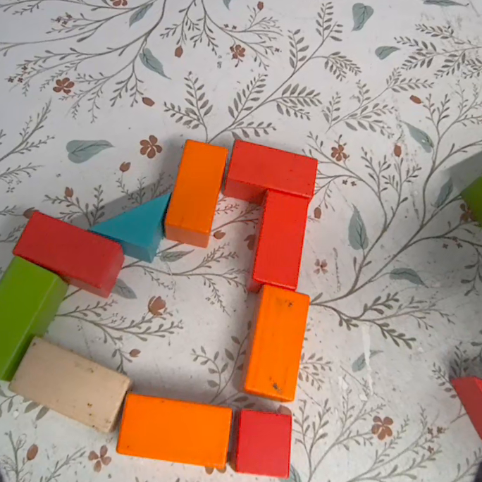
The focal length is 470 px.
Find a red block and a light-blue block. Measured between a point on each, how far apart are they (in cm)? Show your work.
Red block: pixel (74, 253), depth ~ 28.6 cm
Light-blue block: pixel (134, 229), depth ~ 29.4 cm
Gap across the image ~ 3.7 cm
Depth gap = 29.4 - 28.6 = 0.8 cm
Total distance = sqrt(gap across the image**2 + depth gap**2) = sqrt(3.7**2 + 0.8**2) = 3.8 cm
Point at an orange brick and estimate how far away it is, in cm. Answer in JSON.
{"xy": [280, 323], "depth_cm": 28.2}
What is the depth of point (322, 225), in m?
0.340
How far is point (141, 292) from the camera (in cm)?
31.0
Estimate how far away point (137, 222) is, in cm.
29.6
